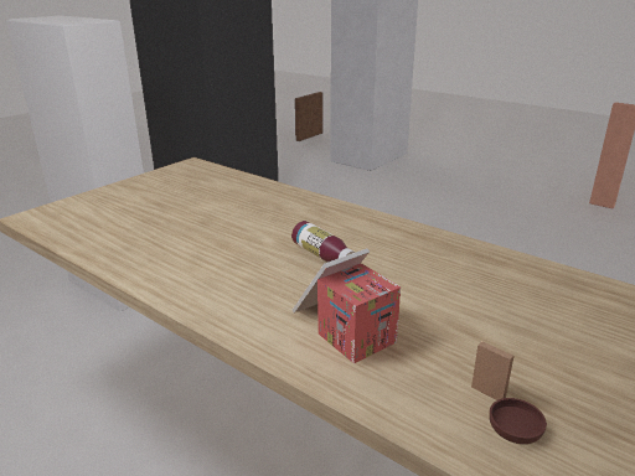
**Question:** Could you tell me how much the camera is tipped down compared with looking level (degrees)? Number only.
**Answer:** 26

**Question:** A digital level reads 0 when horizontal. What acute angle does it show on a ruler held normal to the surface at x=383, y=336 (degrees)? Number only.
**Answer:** 0

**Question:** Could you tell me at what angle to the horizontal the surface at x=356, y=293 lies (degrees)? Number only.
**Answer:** 0

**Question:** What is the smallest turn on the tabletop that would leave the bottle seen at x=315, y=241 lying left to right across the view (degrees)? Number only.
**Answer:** 51

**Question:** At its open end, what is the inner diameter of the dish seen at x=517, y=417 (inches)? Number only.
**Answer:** 2.1

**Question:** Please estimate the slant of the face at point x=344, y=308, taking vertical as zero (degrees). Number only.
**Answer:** 1

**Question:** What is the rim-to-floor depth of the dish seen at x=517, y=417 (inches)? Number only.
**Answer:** 0.4

